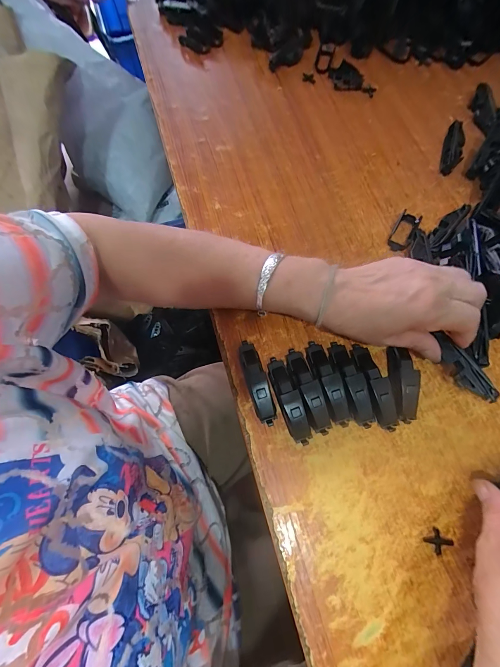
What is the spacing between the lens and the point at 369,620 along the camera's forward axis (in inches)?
9.23

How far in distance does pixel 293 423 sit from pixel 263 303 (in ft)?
0.362

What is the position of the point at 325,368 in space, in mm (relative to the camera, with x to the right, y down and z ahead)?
(70, 32, 278)

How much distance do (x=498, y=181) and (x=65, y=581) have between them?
0.519m

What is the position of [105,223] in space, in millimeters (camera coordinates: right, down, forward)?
(-130, -99, 271)

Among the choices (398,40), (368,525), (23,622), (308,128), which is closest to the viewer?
(23,622)

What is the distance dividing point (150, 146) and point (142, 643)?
97.6cm

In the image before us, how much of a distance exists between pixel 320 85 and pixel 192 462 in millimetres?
551

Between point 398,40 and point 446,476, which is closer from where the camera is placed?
point 446,476

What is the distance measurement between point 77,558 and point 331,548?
0.623ft

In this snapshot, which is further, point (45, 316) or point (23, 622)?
point (45, 316)

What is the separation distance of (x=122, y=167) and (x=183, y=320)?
18.72 inches

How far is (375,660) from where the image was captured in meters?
0.227

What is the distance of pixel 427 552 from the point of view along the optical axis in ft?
0.811

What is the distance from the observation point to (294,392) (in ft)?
0.878

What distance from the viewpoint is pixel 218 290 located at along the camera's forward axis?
0.885ft

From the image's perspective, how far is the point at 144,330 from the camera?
2.827 ft

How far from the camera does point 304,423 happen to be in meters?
0.268

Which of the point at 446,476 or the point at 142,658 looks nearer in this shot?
the point at 142,658

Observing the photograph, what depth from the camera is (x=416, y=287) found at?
233mm

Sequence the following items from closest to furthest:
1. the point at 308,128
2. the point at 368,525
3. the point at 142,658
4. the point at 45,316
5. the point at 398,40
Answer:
the point at 142,658, the point at 45,316, the point at 368,525, the point at 308,128, the point at 398,40

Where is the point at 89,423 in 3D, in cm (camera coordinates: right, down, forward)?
(-13.3, 7.5, 24.9)

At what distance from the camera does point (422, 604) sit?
23.7cm
